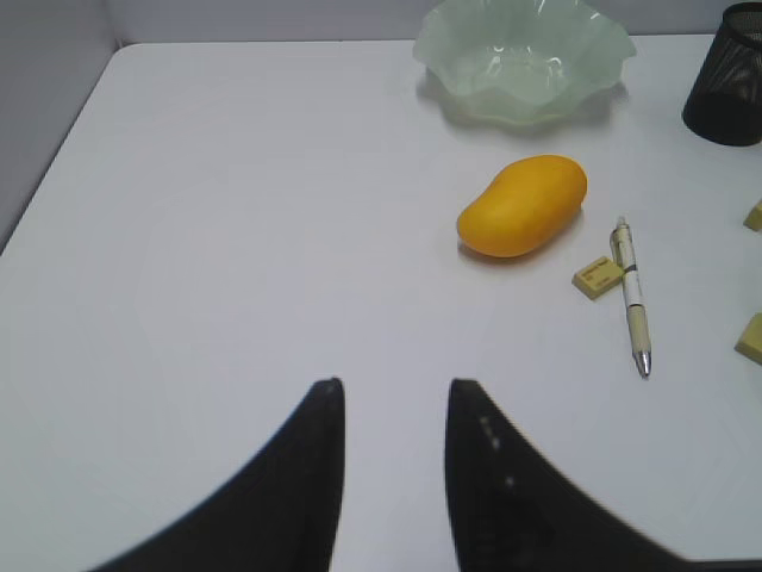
Could you work out how far sideways the hand needs to shift to line up with the mango?
[a] 111 millimetres right
[b] 111 millimetres left

a

The distance from the gripper fingertips to the eraser @ <597, 279> is what?
[a] 158 millimetres
[b] 349 millimetres
[c] 235 millimetres

b

Let me know the depth of the mango.
[a] 3087 millimetres
[b] 1608 millimetres
[c] 838 millimetres
[d] 436 millimetres

d

